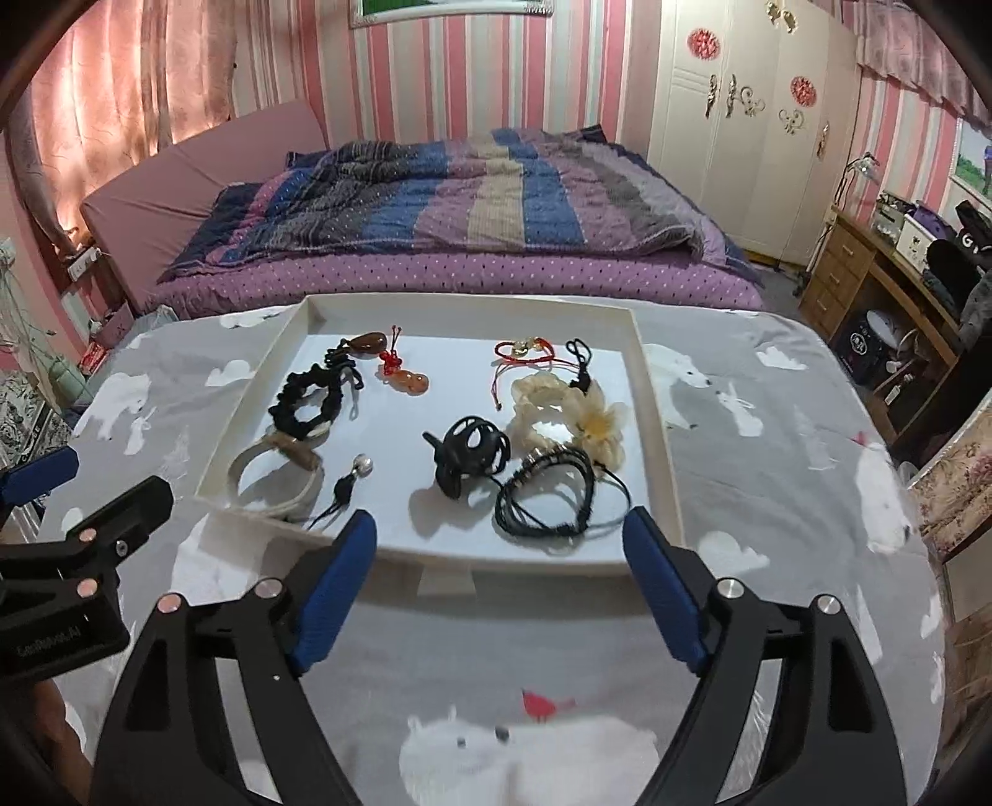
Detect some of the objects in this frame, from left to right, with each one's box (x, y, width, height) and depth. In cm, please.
- striped quilt: [160, 129, 544, 152]; 121.1 cm
- white tray: [197, 293, 486, 280]; 35.5 cm
- black tassel charm: [308, 454, 65, 75]; 26.1 cm
- brown gourd pendant: [342, 332, 46, 24]; 33.8 cm
- red string bracelet: [490, 337, 87, 74]; 34.2 cm
- black braided bracelet: [494, 446, 138, 93]; 24.1 cm
- black tassel charm: [565, 339, 27, 55]; 34.9 cm

